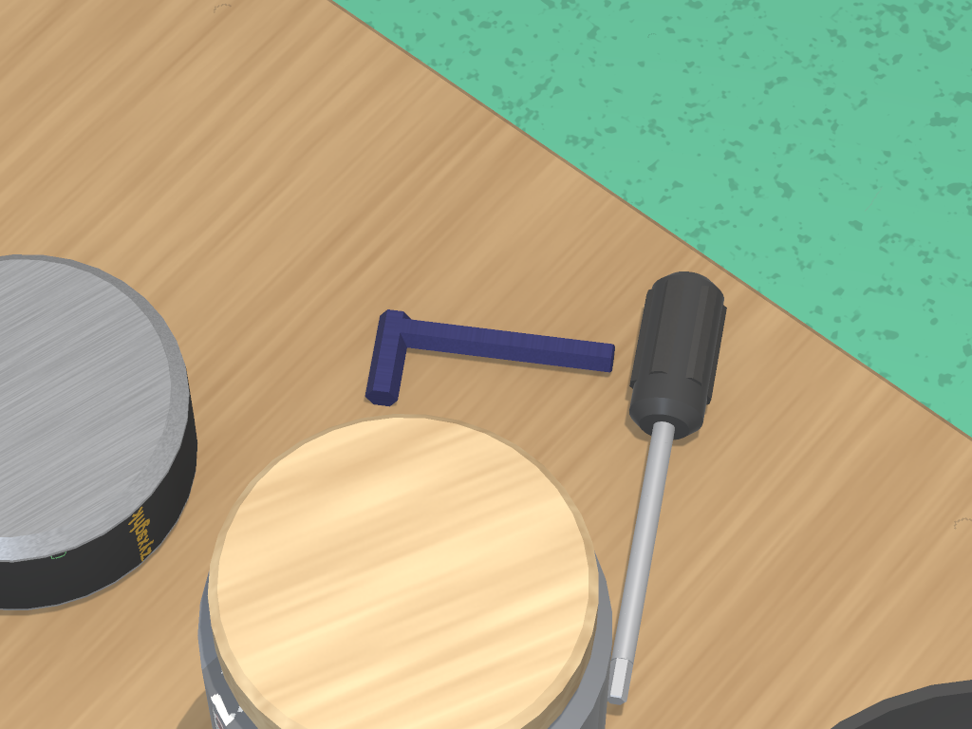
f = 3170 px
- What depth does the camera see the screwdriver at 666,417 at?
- The camera is 78.3 centimetres from the screwdriver at 666,417.
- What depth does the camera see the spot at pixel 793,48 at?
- The camera is 169.9 centimetres from the spot at pixel 793,48.
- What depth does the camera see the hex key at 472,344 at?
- The camera is 80.3 centimetres from the hex key at 472,344.
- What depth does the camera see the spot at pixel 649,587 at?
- The camera is 77.6 centimetres from the spot at pixel 649,587.
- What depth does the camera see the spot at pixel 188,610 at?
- The camera is 77.3 centimetres from the spot at pixel 188,610.
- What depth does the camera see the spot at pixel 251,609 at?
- The camera is 61.8 centimetres from the spot at pixel 251,609.
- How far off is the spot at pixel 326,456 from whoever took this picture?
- 63.6 centimetres or so.
